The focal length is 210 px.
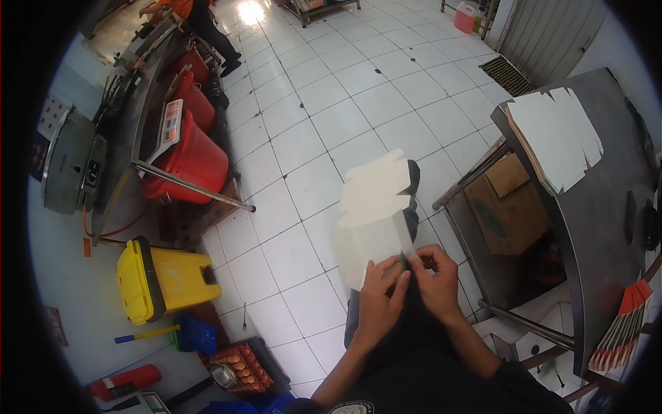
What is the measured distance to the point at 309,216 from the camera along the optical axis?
113.6cm

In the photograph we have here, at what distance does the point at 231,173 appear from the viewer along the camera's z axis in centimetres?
113.0

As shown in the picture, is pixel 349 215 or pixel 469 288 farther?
pixel 469 288

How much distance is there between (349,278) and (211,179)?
1.01 m

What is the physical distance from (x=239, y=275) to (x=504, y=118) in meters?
1.44

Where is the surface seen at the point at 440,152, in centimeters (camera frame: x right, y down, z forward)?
(48.7, -30.3, 111.2)

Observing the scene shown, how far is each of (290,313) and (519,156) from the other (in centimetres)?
121.7

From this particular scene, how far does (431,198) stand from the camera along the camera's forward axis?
1072mm

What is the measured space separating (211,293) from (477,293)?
61.74 inches

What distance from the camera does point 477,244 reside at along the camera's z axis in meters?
0.85

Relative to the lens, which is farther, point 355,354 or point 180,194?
point 180,194

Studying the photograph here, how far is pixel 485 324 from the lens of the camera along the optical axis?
2.435ft

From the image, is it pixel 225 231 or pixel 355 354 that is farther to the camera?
pixel 225 231

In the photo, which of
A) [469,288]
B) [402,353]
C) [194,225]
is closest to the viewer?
[402,353]

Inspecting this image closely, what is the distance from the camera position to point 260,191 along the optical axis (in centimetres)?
121.7

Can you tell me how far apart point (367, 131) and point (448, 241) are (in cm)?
76.9

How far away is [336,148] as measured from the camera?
1.19 m

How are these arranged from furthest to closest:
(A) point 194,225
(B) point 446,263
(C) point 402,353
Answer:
(A) point 194,225, (C) point 402,353, (B) point 446,263

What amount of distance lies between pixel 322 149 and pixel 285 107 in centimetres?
49.2

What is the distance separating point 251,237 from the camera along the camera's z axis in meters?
1.16

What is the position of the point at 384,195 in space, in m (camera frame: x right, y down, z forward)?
(0.060, -0.020, 0.420)

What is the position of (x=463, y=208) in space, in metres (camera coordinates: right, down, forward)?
(0.498, 0.013, 0.875)

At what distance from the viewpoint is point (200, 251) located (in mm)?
1204
